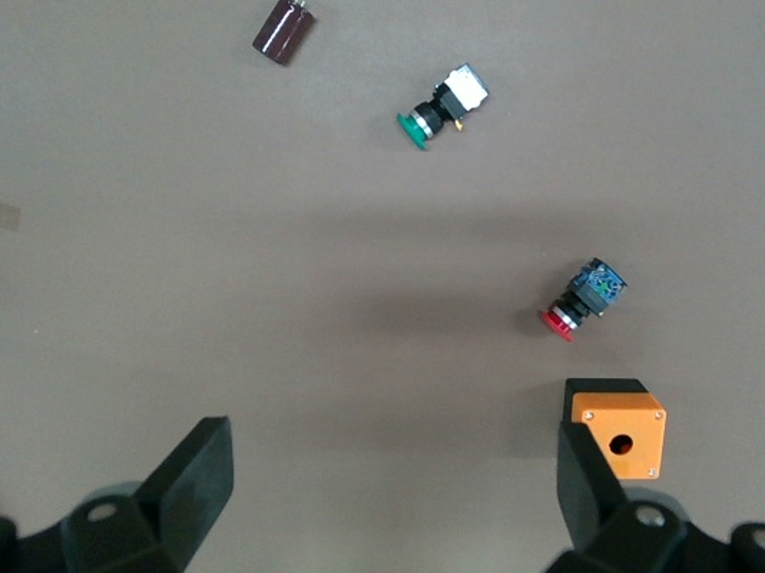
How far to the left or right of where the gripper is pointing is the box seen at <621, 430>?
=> right by 18 centimetres
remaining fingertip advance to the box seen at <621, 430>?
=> 32 centimetres
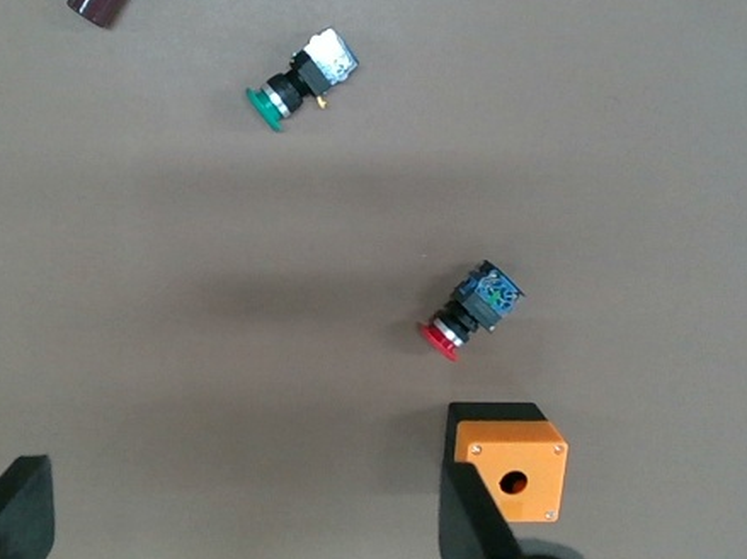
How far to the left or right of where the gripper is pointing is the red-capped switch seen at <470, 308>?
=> right by 15 centimetres
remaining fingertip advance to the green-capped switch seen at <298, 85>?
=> 32 centimetres
